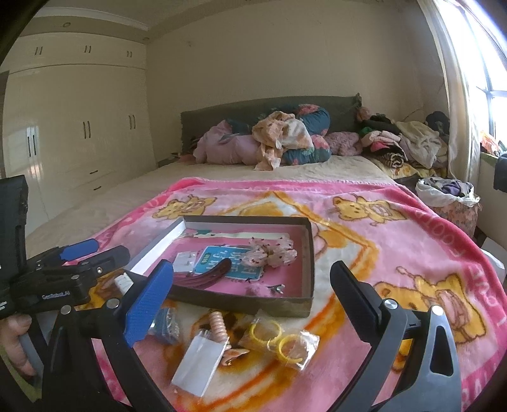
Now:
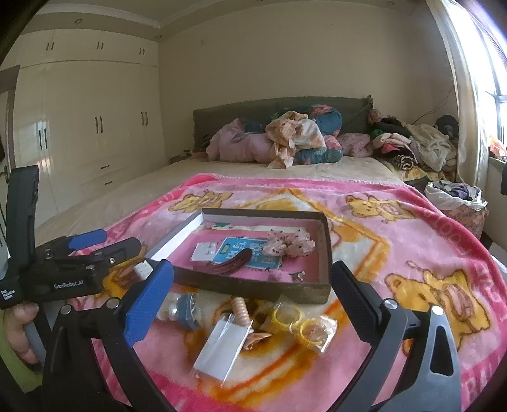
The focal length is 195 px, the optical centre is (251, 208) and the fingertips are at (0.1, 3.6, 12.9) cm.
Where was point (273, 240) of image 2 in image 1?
[253, 249]
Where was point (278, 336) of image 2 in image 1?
[256, 352]
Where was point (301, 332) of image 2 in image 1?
[279, 349]
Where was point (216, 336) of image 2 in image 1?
[193, 352]
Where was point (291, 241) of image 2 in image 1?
[272, 250]
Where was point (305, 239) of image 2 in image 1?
[287, 247]
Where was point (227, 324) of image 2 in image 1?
[203, 340]
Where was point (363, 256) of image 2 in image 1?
[350, 263]
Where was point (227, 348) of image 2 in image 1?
[204, 365]
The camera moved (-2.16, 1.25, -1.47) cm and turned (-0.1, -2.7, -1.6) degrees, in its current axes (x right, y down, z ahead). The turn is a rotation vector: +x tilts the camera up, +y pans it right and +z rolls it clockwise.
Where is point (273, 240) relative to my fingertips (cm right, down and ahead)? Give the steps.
In image 1: (253, 249)
Lens distortion: small
Without the rotation = (253, 249) rotated by (0.1, 2.7, 1.6) degrees = (261, 249)
Disparity in x = 261 − 273 = -12 px
Pixels from centre = 261 − 251 = 10 px
Depth = (focal length × move right − pixels from centre × move ahead) / disparity = (195 × (-2.16) − 10 × (-1.47)) / (-12) = (-421.2 − (-14.7)) / (-12) = -406.5 / (-12) = 33.9 cm
Right of the camera = (x − centre x) × depth / focal length = (273 − 251) × 33.9 / 195 = 3.8 cm
Down from the camera = (y − centre y) × depth / focal length = (240 − 208) × 33.9 / 195 = 5.6 cm
From the fingertips = (right, down, depth) − fingertips = (3.8, 5.6, 33.9) − (0.1, 3.6, 12.9) = (3.7, 2.0, 21.0) cm
Is that point where the fingertips would close? no
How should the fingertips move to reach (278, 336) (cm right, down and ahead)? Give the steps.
In image 1: (256, 352)
Lens distortion: too large to triangulate
Depth ≈ 18.9 cm
Right of the camera ≈ 3.1 cm
Down from the camera ≈ 14.8 cm
From the fingertips = (right, down, depth) − fingertips = (3.1, 14.8, 18.9) − (0.1, 3.6, 12.9) = (3.0, 11.2, 6.0) cm
Is that point where the fingertips would close? no
